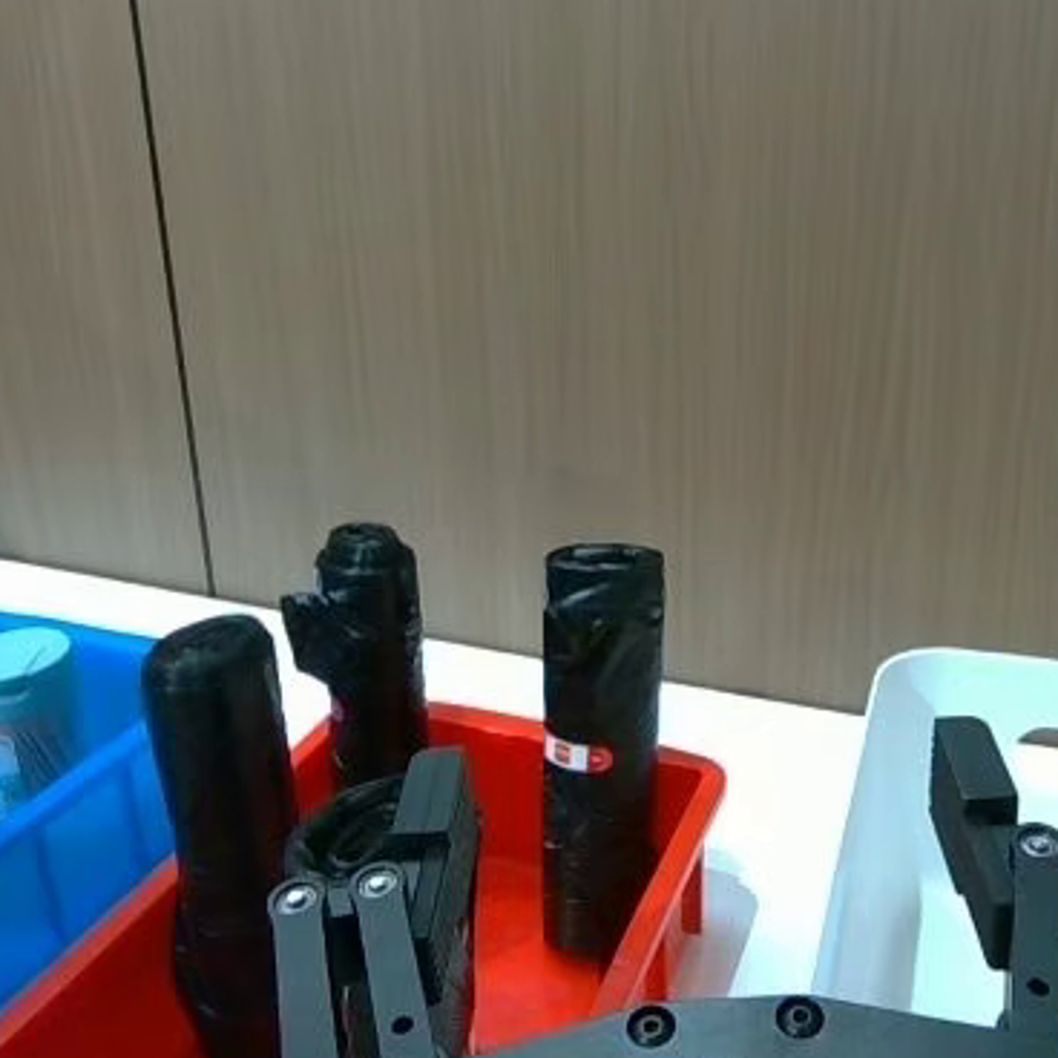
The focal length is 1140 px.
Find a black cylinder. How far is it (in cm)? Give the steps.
Pixel: (602, 625)
Edge pixels: (547, 751), (654, 751)
Apparent size = 654 - 547 = 107 px
True size ≈ 4.1 cm
Depth = focal length * true size / apparent size = 1140 * 4.1 / 107 = 43.7 cm
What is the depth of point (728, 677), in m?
0.650
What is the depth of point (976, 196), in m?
0.520
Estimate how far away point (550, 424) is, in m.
0.631
